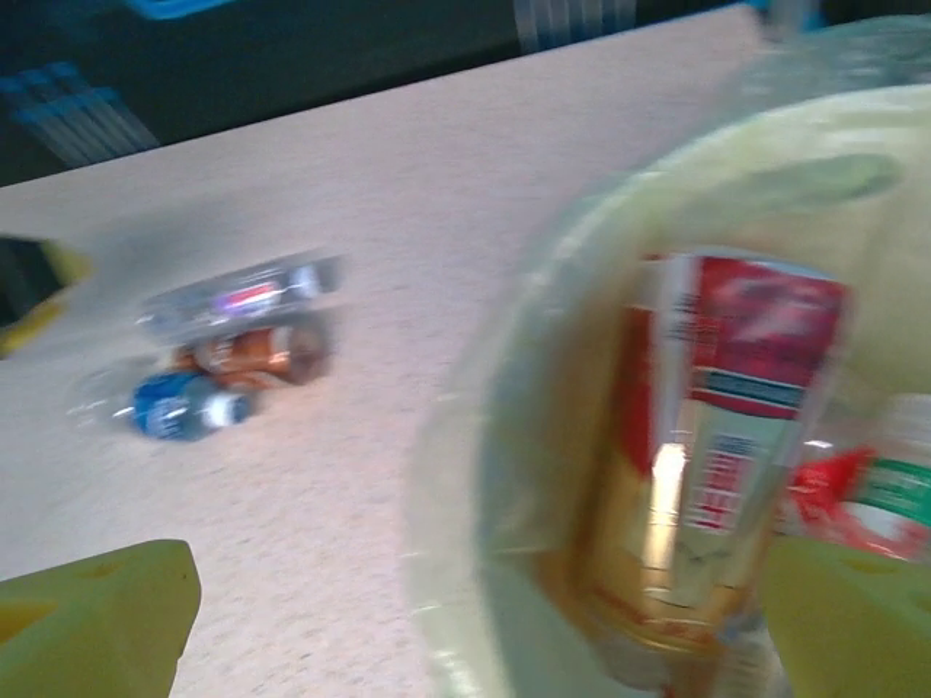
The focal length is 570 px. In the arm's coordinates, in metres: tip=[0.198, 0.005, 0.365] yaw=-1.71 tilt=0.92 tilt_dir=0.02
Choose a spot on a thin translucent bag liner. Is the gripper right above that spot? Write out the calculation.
Thin translucent bag liner: pixel (466, 482)
Spot straight below the gripper: (533, 590)
Gap right in the image: about -0.015 m
Gap up in the image: about 0.028 m
Image right, in the arm's axes = (cos(yaw), sin(yaw)) = (cos(-1.71), sin(-1.71)) = (-0.139, -0.990)
Image up, in the arm's axes = (-sin(yaw), cos(yaw)) = (0.990, -0.139)
Move = gap right * image right + gap up * image up = -0.015 * (-0.139, -0.990) + 0.028 * (0.990, -0.139) = (0.030, 0.011) m
Target = tip + move = (0.198, 0.005) + (0.030, 0.011) = (0.228, 0.016) m
Distance to move = sqrt(0.030^2 + 0.011^2) = 0.032 m
Lined up (within 0.02 m)? 0.032 >= 0.02, so no
